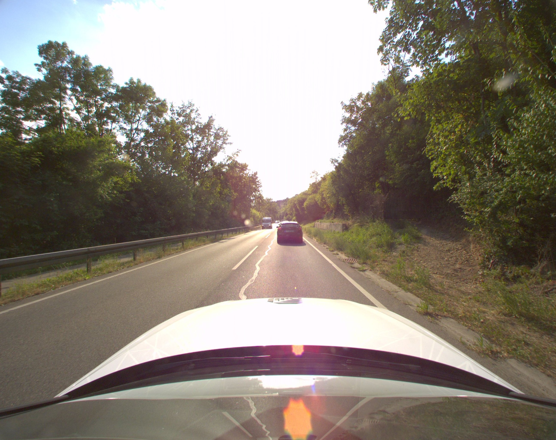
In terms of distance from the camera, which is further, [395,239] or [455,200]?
[395,239]

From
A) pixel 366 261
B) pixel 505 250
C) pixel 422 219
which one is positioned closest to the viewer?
pixel 505 250

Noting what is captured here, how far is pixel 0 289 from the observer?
5.25 meters

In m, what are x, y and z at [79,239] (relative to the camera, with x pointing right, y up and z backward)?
(-9.79, -0.97, -10.04)

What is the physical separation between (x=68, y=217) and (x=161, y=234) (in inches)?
293

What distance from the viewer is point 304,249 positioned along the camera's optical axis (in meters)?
10.9

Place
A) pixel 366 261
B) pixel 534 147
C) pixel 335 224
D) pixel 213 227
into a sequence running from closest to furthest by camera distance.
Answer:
1. pixel 534 147
2. pixel 366 261
3. pixel 335 224
4. pixel 213 227

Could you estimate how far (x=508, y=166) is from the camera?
373 centimetres

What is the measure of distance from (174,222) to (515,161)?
19323 mm

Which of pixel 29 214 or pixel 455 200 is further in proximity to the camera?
pixel 29 214

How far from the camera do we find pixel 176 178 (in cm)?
1833

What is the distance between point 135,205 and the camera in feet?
51.2

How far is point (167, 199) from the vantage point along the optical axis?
17.5m

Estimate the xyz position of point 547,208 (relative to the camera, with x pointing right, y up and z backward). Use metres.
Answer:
(4.30, 0.16, -3.38)

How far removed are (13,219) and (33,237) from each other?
814 mm

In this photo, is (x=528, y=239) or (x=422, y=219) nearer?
(x=528, y=239)

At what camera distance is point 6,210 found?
6950mm

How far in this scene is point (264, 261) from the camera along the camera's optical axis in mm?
7703

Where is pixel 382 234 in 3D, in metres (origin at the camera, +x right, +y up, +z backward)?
(4.79, -0.73, -9.87)

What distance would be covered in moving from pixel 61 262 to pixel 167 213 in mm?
11968

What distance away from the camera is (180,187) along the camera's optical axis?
17.6 m

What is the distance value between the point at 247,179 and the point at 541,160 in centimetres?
4499

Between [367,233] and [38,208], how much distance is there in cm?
1470
